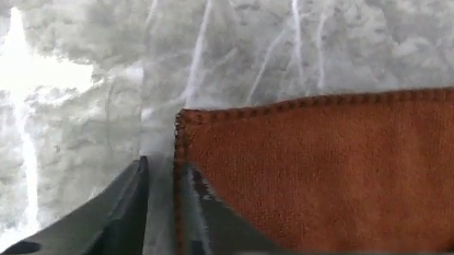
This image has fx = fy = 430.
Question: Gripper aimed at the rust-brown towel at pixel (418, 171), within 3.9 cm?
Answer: no

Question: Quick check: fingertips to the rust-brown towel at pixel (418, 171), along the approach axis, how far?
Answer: Close to 0.007 m.

